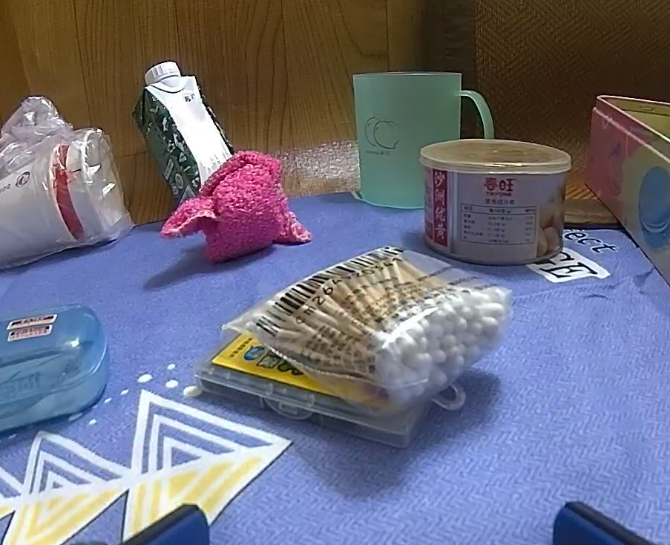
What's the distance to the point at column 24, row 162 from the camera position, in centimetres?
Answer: 37.5
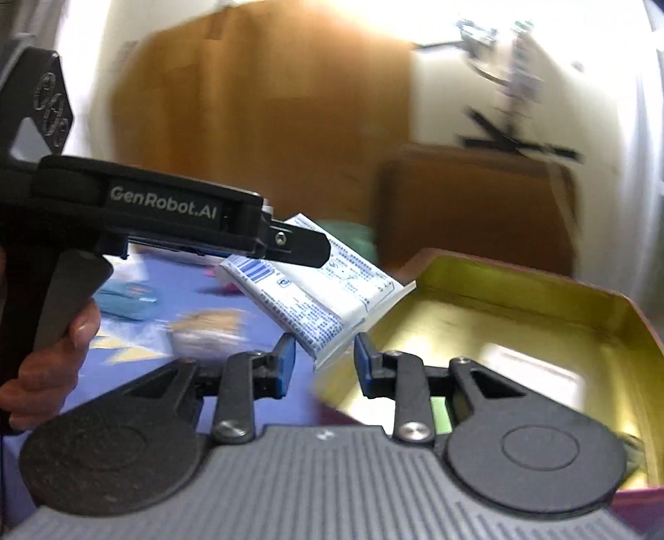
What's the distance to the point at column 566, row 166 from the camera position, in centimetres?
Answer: 39.3
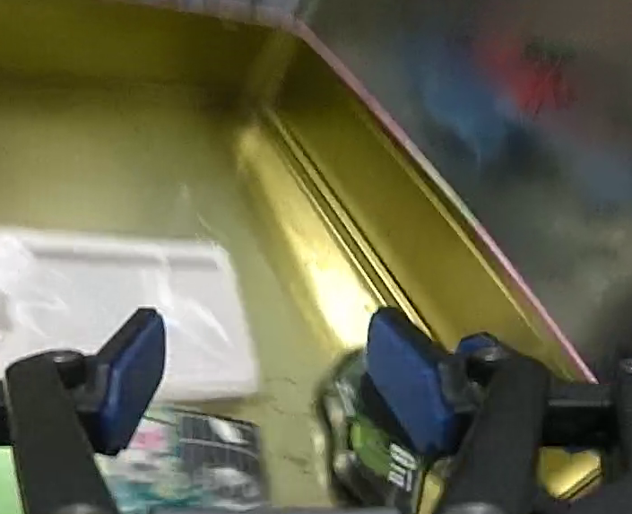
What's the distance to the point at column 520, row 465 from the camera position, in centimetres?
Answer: 7.4
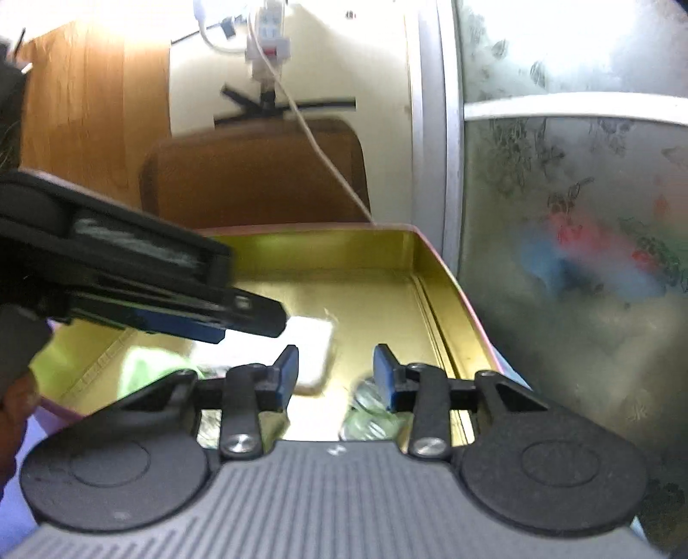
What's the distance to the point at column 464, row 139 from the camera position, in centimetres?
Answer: 46.0
